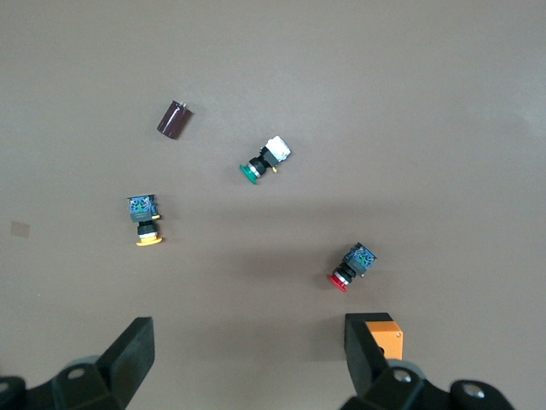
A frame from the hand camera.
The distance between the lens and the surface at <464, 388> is 9.7 centimeters.
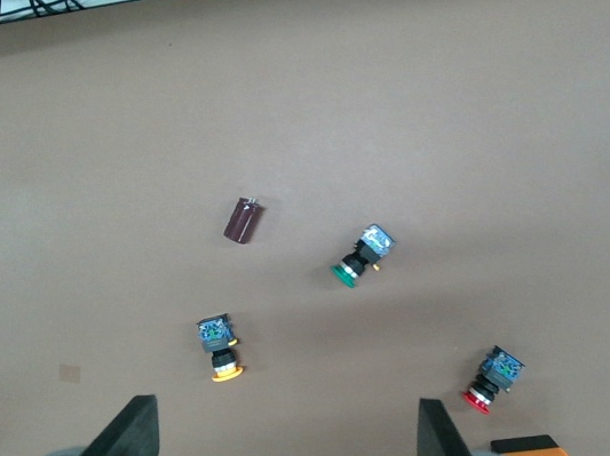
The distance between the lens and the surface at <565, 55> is 51.4 centimeters.
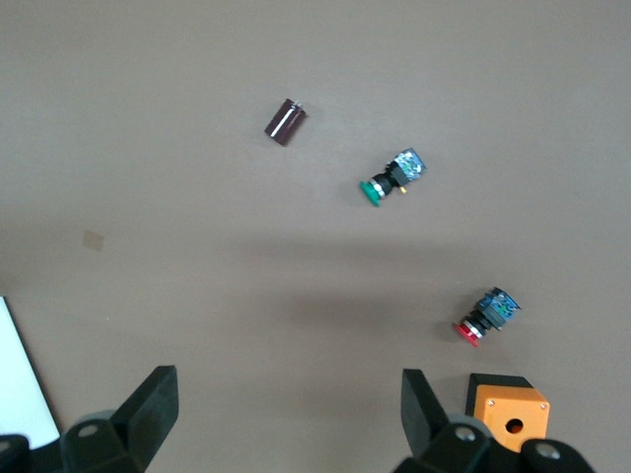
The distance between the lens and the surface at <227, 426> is 56.8 centimeters.
